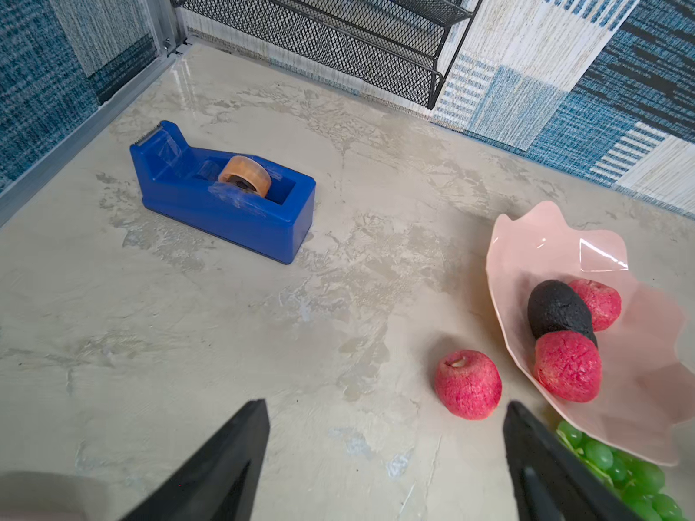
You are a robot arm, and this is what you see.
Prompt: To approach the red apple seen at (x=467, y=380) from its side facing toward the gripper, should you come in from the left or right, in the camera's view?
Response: Left.

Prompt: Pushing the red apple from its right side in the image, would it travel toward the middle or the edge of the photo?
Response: The middle.

